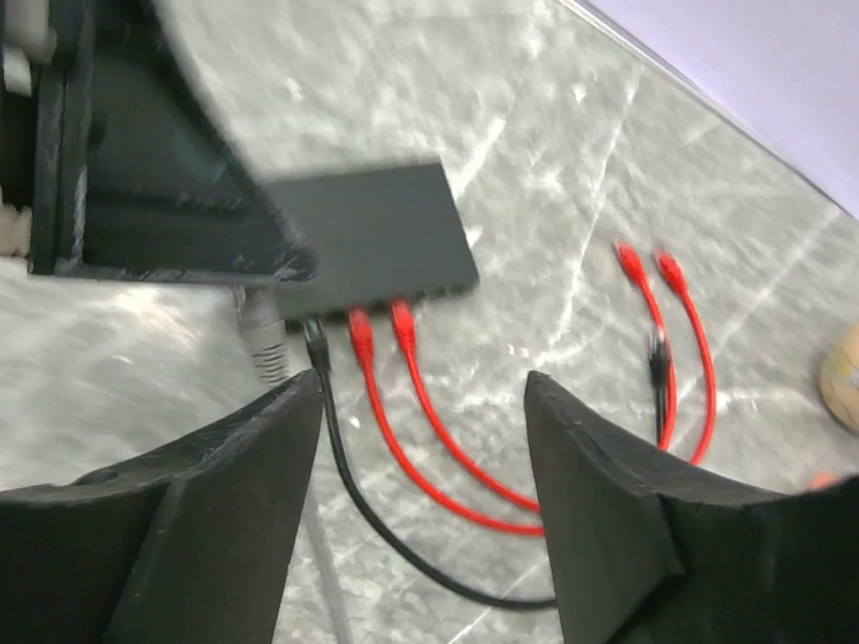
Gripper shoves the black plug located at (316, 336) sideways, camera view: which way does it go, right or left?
left
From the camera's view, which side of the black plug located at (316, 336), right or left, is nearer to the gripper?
right
